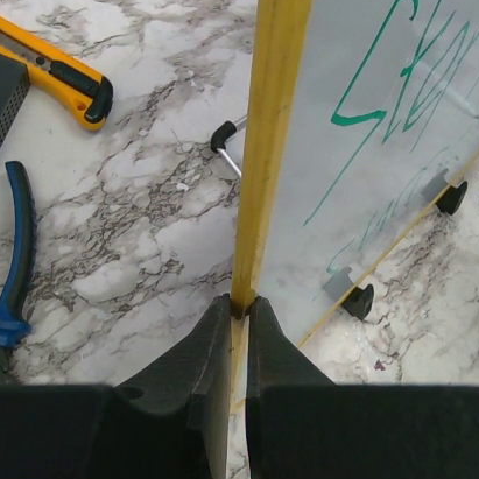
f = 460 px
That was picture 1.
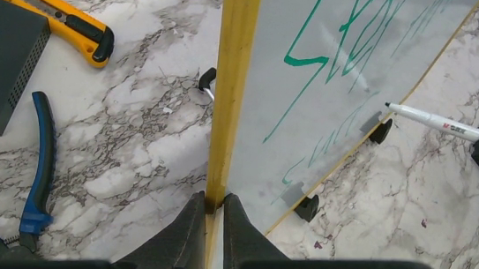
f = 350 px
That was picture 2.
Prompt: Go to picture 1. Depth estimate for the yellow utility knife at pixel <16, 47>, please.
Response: 29 cm

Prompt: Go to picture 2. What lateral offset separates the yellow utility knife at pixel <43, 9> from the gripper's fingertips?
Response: 15 cm left

